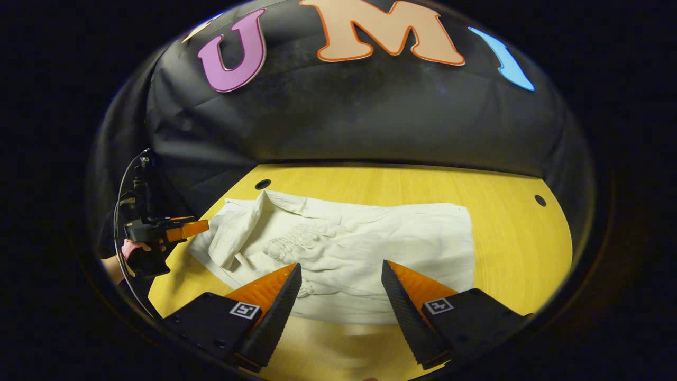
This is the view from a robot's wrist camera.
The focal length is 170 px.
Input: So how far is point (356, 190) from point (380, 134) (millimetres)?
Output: 172 millimetres
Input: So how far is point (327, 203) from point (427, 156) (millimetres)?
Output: 299 millimetres
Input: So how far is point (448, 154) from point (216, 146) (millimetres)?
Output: 700 millimetres
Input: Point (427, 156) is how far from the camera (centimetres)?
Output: 40.2 centimetres
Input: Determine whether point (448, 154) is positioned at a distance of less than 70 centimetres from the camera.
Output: yes
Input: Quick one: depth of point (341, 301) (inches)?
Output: 7.4 inches
